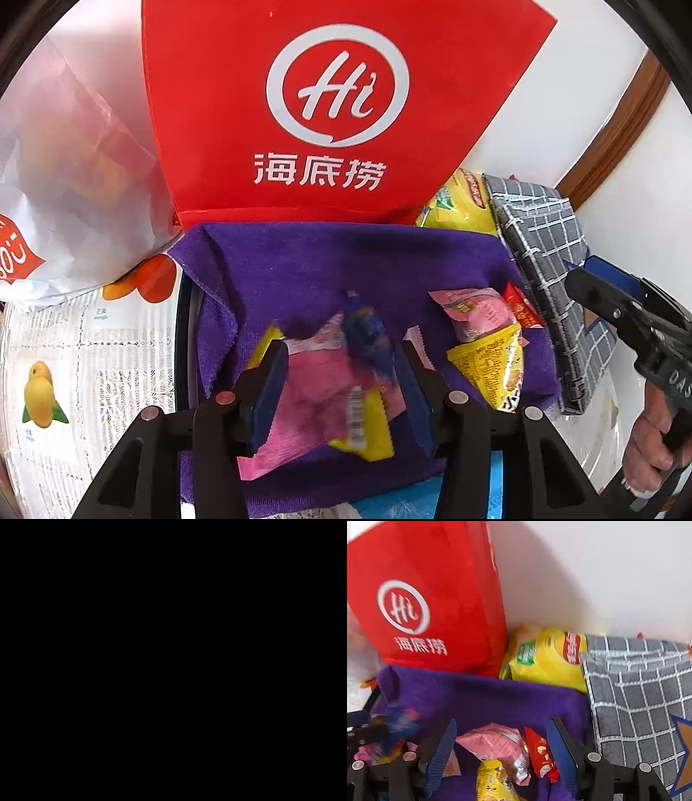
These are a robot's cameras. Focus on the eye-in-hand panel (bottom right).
* **estimated depth of the red packet at (540, 754):** 17cm
* **estimated depth of the yellow triangular packet at (498, 796):** 14cm
* **estimated depth of the grey checked bag at (648, 709):** 22cm
* **estimated depth of the spot at pixel (371, 713):** 23cm
* **estimated depth of the yellow crisp bag at (546, 655):** 28cm
* **estimated depth of the cloth at (498, 697):** 27cm
* **the blue packet at (399, 721) depth estimate:** 18cm
